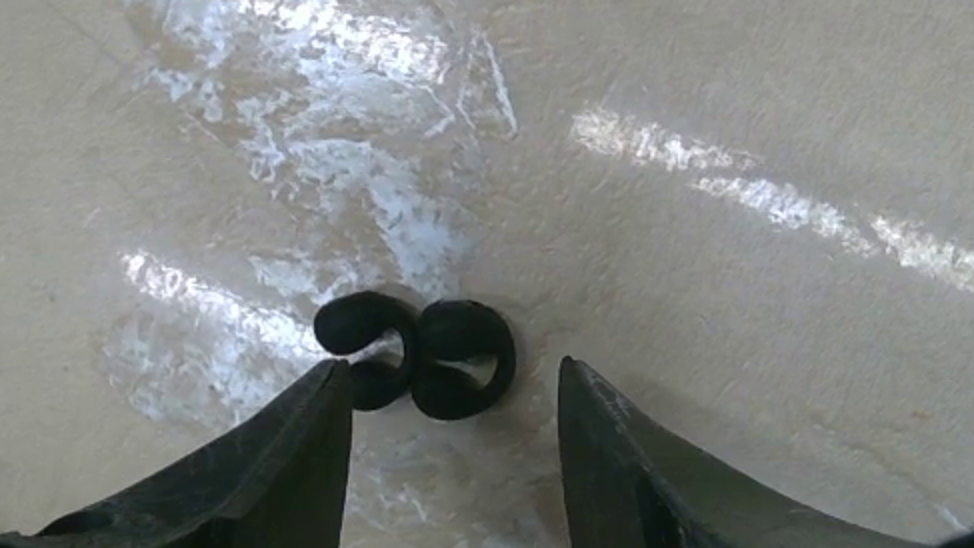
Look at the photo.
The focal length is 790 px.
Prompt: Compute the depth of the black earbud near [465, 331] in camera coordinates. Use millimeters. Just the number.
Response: 173

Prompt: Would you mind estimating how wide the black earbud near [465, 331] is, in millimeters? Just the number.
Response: 20

